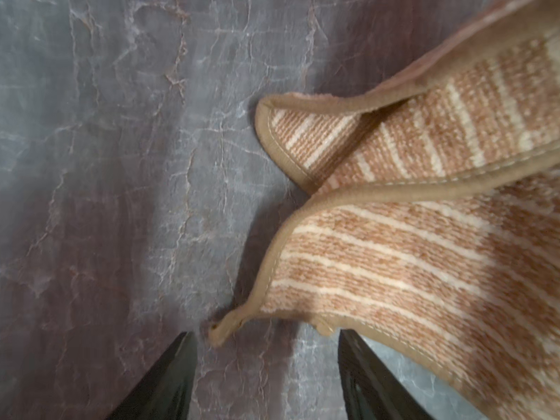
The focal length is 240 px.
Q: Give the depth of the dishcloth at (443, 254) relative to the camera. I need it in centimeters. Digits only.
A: 11.1
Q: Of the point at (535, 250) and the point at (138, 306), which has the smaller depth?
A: point at (535, 250)
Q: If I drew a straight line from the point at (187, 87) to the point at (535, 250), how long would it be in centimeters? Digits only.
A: 16.4
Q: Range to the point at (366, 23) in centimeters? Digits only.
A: 11.7
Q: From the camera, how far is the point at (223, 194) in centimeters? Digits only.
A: 12.1
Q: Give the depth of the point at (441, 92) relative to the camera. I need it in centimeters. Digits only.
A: 7.9
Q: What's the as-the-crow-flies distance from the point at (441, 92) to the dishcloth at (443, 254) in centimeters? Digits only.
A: 6.7
